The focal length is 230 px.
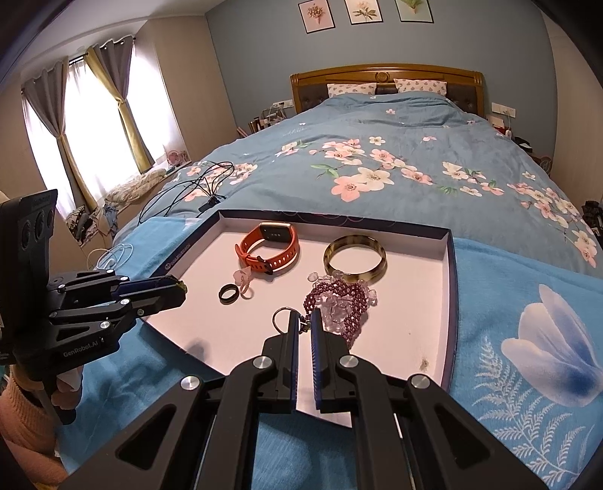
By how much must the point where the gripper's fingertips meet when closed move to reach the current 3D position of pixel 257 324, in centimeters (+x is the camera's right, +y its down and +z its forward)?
(-4.1, 1.9, 6.7)

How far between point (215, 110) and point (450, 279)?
9.570ft

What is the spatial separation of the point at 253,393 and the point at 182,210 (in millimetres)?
767

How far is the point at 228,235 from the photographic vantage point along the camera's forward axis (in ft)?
1.024

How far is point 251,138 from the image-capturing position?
1206 millimetres

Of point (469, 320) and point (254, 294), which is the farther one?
point (254, 294)

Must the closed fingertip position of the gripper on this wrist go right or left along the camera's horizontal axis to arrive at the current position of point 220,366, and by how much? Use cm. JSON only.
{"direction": "left", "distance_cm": 6.9}

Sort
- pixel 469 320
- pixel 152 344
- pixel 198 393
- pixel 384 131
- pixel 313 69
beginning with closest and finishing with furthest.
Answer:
1. pixel 198 393
2. pixel 469 320
3. pixel 152 344
4. pixel 384 131
5. pixel 313 69

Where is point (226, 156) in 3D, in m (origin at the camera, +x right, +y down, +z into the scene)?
(-0.392, -0.538, 1.056)

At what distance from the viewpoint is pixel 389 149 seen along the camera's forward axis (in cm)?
67.3

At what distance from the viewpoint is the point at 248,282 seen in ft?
0.764

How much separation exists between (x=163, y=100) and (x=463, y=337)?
2768mm

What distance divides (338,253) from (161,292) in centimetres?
17.1

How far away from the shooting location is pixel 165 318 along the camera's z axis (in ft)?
0.719

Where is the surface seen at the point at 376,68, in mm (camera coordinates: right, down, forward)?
(634, -1663, 1403)

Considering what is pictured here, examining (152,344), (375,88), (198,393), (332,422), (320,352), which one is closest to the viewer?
(198,393)

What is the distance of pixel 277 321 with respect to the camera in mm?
195

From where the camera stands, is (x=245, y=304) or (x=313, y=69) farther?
(x=313, y=69)

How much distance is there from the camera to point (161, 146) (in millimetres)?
2045

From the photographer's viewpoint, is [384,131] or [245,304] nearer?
[245,304]

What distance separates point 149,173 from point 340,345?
96.26 inches

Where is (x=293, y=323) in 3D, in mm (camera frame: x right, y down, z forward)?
(-4, 30, 109)

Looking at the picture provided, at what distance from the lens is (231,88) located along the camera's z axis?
213.0 centimetres

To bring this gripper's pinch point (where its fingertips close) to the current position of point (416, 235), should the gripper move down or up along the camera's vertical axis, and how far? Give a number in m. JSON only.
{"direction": "up", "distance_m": 0.063}

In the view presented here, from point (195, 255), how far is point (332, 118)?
4.425 ft

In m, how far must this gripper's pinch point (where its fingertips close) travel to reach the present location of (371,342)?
0.066

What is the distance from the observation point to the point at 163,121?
72.81 inches
